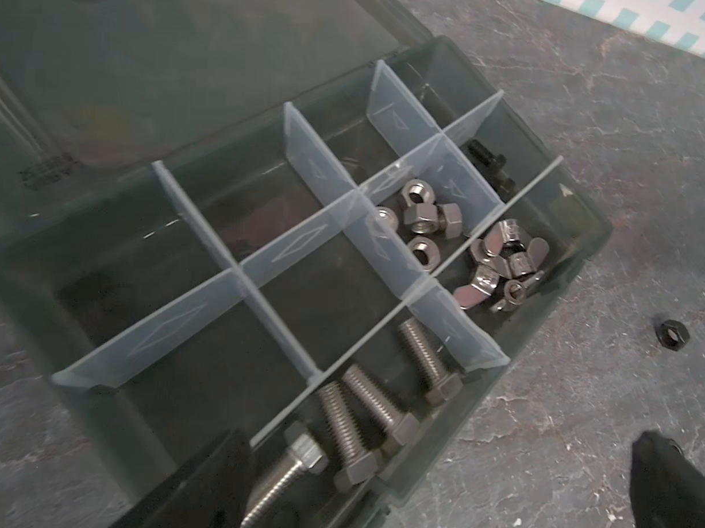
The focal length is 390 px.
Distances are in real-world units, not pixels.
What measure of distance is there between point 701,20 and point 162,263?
70.9cm

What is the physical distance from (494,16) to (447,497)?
1.381ft

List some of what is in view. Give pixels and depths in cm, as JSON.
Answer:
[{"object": "organiser box", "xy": [587, 218], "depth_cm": 26.5}]

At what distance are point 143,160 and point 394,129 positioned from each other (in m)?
0.161

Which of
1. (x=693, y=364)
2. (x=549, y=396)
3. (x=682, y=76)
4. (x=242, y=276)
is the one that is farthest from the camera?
(x=682, y=76)

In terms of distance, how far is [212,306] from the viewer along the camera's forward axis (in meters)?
0.221

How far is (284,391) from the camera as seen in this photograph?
0.235 metres

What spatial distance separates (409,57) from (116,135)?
0.648ft

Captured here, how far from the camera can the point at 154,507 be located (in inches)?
3.09

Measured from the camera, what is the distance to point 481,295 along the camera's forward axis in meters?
0.255

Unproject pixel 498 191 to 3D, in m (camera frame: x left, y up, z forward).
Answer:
(-0.113, 0.053, 0.279)

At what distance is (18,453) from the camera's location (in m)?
0.218

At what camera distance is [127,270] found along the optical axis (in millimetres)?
246

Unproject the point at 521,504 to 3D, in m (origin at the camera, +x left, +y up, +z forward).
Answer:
(-0.106, -0.140, 0.232)

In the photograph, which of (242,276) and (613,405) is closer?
(242,276)

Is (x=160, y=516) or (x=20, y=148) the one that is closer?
(x=160, y=516)

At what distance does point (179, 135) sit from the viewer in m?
0.278

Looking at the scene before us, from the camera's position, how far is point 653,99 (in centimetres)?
38.6
